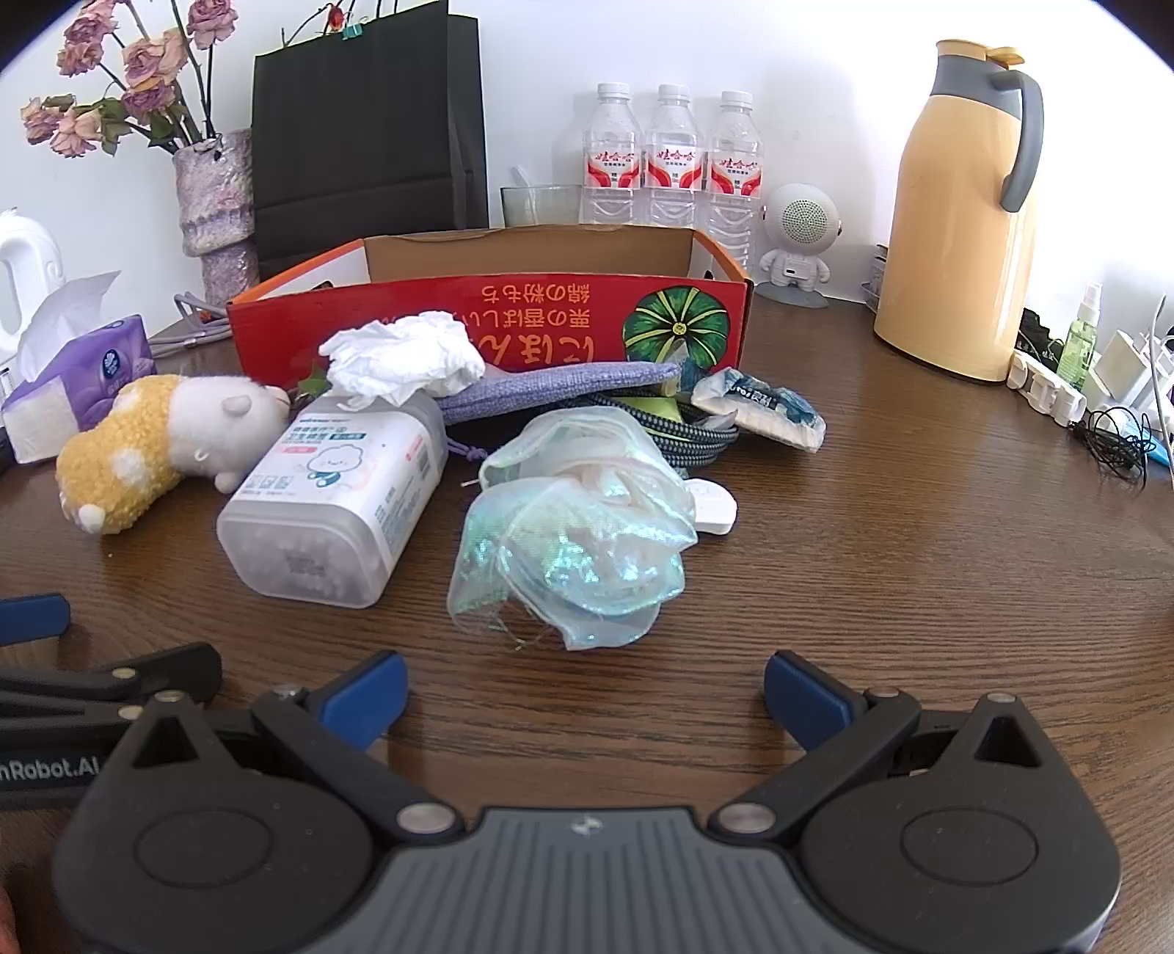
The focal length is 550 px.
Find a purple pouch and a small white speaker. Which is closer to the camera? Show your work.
Purple pouch: pixel (558, 386), depth: about 21.9 cm
Small white speaker: pixel (800, 243), depth: about 47.4 cm
Depths: 21.9 < 47.4
Closer: purple pouch
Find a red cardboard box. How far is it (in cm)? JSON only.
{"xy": [484, 309], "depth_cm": 28.5}
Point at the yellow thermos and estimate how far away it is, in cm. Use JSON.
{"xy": [961, 213], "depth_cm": 30.5}
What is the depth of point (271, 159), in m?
0.415
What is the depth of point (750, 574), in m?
0.193
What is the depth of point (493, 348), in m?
0.300
